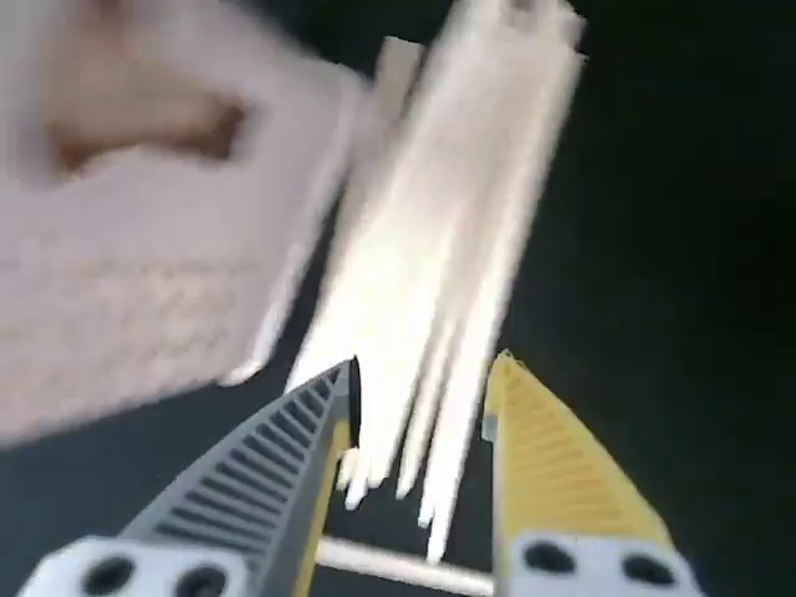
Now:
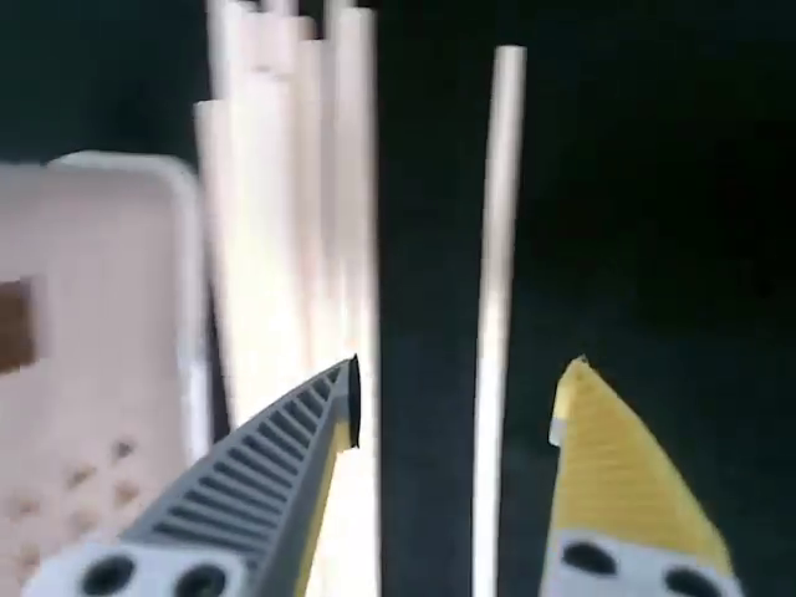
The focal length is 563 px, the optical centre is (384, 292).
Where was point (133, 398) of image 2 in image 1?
[259, 237]
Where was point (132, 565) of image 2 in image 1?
on the gripper
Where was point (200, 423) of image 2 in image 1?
[287, 284]
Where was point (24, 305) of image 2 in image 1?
[236, 128]
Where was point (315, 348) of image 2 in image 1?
[404, 249]
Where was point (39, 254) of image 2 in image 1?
[257, 97]
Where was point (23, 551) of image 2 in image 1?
[162, 303]
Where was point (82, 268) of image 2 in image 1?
[274, 122]
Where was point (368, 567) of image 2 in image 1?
[383, 431]
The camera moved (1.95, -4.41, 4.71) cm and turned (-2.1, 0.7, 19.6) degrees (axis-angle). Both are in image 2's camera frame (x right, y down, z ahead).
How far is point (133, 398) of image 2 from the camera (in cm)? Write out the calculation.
Same point in image 1: (259, 237)
Lens distortion: small
Without the rotation = (259, 237) rotated by (2.1, -0.7, -19.6) degrees = (237, 263)
Parallax in y = 263 − 398 = -135 px
Pixels from centre = 263 − 292 = -29 px
Depth = (focal length × move down − pixels from centre × move ahead) ÷ parallax = (563 × (-4.41) − (-29) × 4.71) ÷ (-135) = (-2482.83 − (-136.59)) ÷ (-135) = -2346.24 ÷ (-135) = 17.4 cm
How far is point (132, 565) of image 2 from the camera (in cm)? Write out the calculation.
Same point in image 1: it moves with the camera, so can't triangulate
Depth ≈ 7.1 cm
